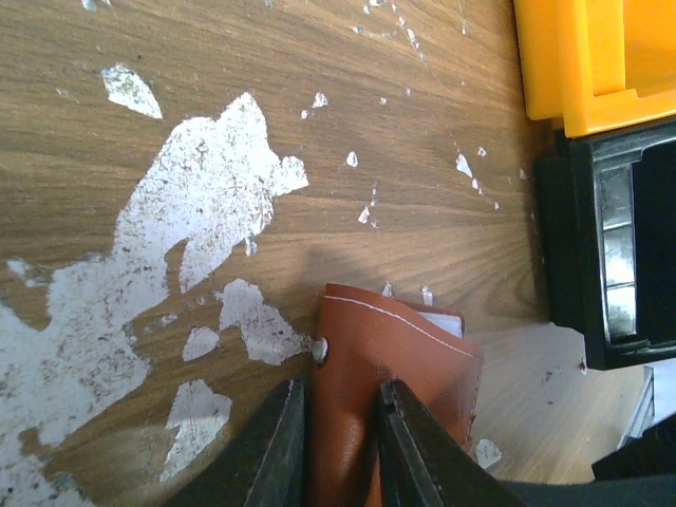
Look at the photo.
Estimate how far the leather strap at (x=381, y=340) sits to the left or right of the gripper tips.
1.0 cm to the right, more or less.

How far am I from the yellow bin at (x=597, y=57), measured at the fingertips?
That's about 17.7 cm.

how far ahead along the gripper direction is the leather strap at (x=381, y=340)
That'd be 0.6 cm.

